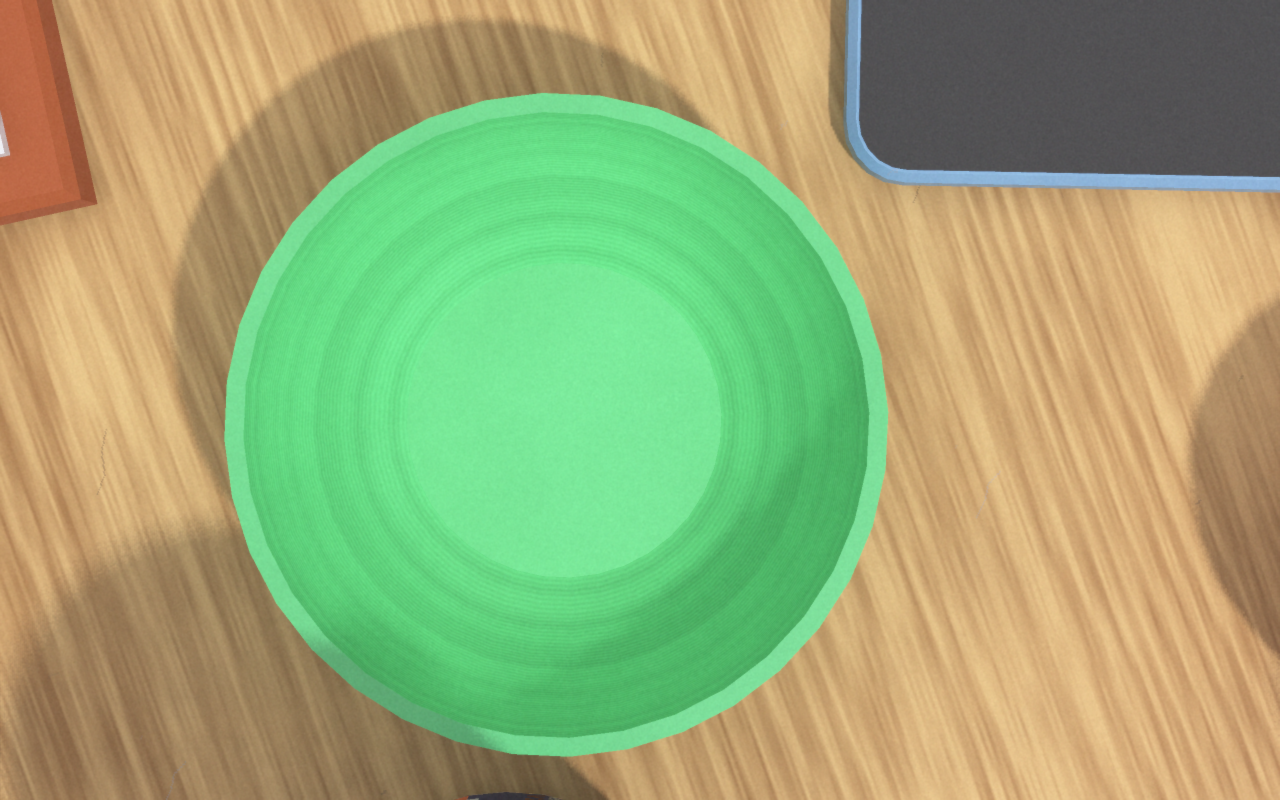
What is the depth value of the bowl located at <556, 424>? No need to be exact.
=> 34 centimeters.
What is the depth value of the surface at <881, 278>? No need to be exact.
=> 34 centimeters.
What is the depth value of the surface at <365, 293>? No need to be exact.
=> 33 centimeters.
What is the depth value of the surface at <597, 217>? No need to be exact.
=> 33 centimeters.
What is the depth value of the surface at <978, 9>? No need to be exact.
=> 33 centimeters.
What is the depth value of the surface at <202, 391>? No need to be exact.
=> 34 centimeters.
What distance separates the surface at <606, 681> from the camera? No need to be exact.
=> 32 centimeters.
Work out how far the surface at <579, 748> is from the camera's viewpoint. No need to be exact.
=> 31 centimeters.
